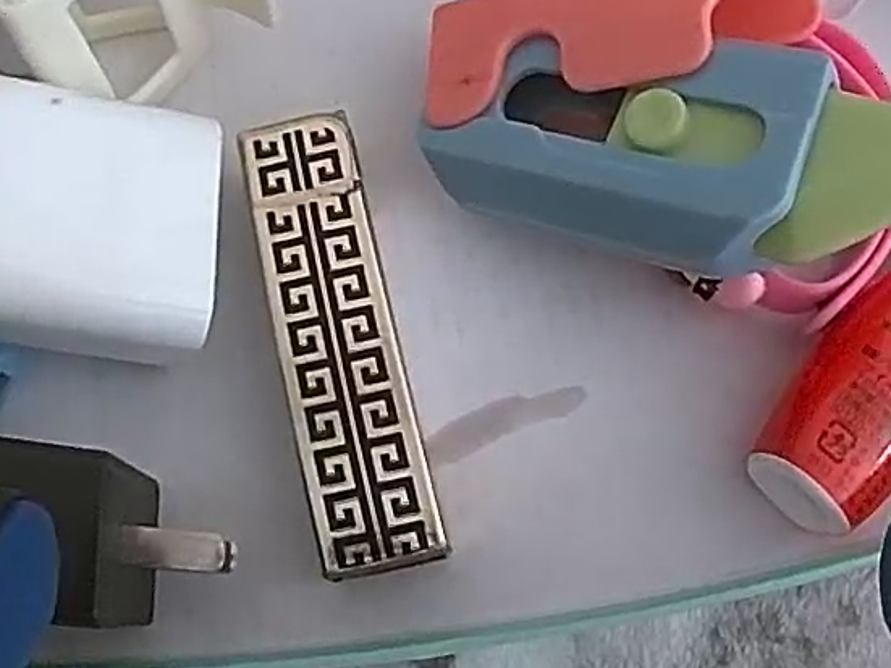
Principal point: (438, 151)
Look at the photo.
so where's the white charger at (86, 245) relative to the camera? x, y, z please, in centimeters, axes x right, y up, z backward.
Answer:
[-5.8, -0.6, -14.7]
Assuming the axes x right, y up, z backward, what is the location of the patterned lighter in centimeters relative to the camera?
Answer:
[-1.3, -4.7, -15.1]
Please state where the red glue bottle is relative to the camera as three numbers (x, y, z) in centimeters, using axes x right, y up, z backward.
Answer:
[7.1, -2.9, -15.4]
